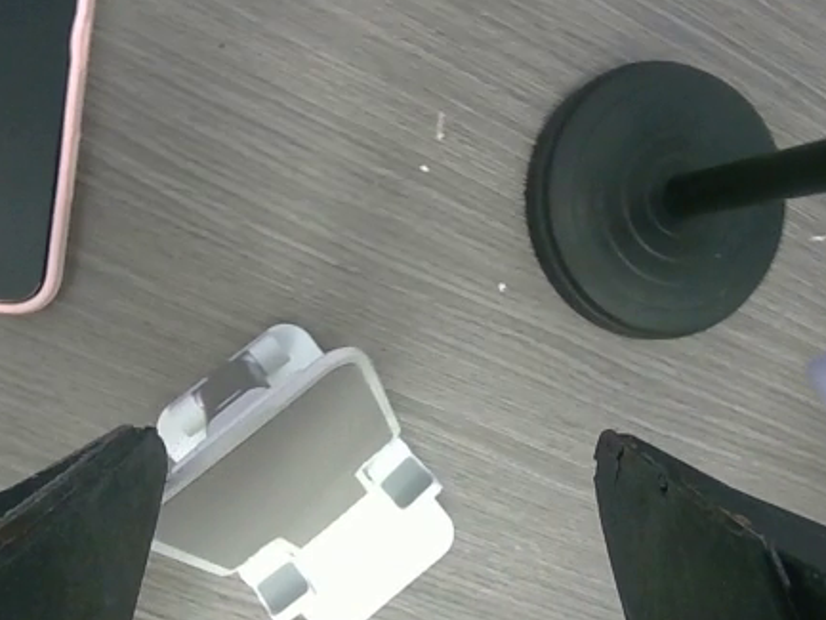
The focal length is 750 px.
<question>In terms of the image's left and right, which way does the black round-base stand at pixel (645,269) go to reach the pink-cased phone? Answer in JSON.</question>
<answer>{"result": "left"}</answer>
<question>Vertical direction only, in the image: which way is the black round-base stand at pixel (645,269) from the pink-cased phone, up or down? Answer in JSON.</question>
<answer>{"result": "down"}</answer>
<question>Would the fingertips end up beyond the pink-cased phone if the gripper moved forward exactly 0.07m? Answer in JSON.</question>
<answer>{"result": false}</answer>
